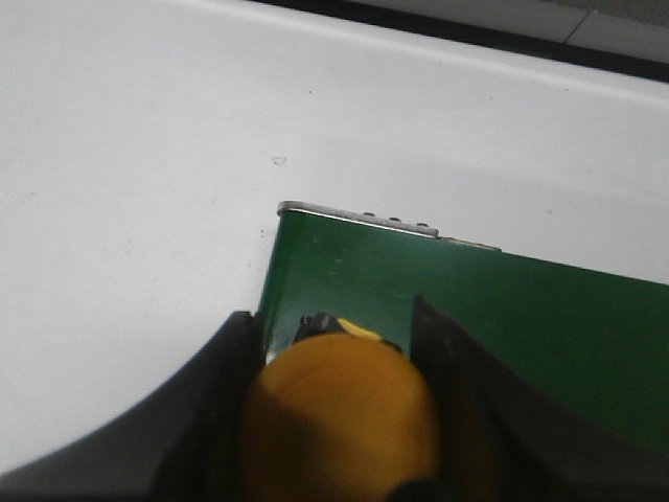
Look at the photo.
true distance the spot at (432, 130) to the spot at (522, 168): 6.5cm.
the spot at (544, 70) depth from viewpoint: 36.8cm.
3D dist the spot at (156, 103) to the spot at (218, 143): 5.0cm.
